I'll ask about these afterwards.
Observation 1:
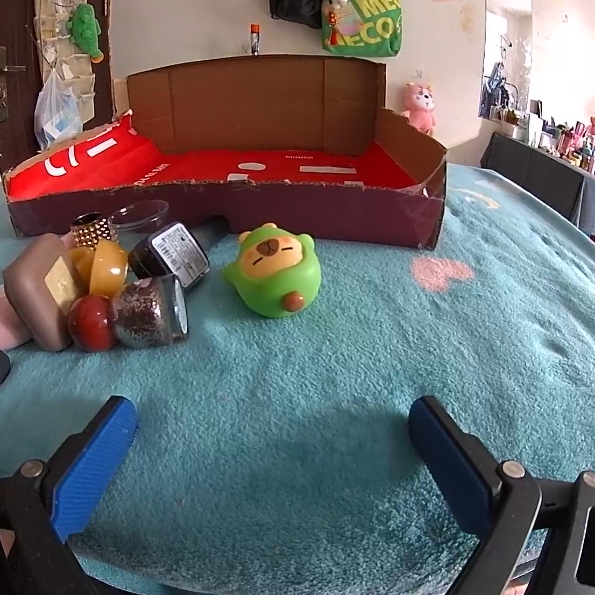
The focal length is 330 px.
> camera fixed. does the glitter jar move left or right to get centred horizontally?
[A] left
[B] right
B
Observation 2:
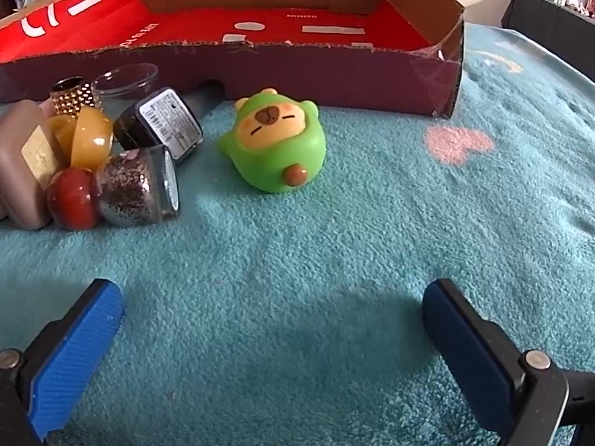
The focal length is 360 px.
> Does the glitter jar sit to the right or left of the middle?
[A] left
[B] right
A
